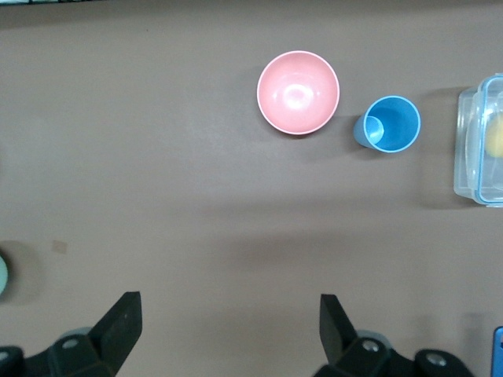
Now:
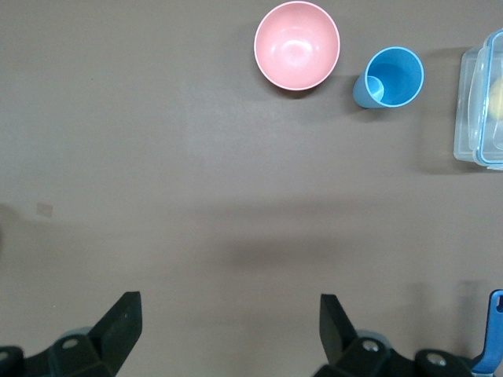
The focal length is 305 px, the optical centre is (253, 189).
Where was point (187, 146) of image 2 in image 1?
[194, 185]
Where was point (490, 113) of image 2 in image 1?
[487, 153]
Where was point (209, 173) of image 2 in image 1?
[216, 210]
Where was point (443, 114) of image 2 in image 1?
[442, 151]
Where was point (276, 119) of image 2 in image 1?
[279, 159]
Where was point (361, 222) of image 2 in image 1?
[365, 256]
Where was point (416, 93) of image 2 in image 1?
[413, 138]
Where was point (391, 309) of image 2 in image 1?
[396, 341]
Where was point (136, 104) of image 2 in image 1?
[145, 146]
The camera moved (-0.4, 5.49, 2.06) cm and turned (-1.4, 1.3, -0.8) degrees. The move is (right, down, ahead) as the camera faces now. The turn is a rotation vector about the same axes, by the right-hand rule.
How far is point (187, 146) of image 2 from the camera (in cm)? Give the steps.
Match in image 1: (194, 185)
Lens distortion: small
Without the rotation = (194, 185) rotated by (1.4, -1.3, 0.8) degrees = (187, 177)
Disparity in y = 177 - 146 = 31 px
Pixels from centre = 177 - 189 = -12 px
Depth = (focal length * move down - pixels from centre * move ahead) / disparity = (305 * 5.49 - (-12) * 2.06) / 31 = (1674.45 - (-24.72)) / 31 = 1699.17 / 31 = 54.8 cm
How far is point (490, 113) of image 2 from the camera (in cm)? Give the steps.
Match in image 1: (487, 153)
Lens distortion: small
Without the rotation = (487, 153) rotated by (1.4, -1.3, 0.8) degrees = (477, 149)
Disparity in y = 149 - 113 = 36 px
Pixels from centre = 149 - 189 = -40 px
Depth = (focal length * move down - pixels from centre * move ahead) / disparity = (305 * 5.49 - (-40) * 2.06) / 36 = (1674.45 - (-82.4)) / 36 = 1756.85 / 36 = 48.8 cm
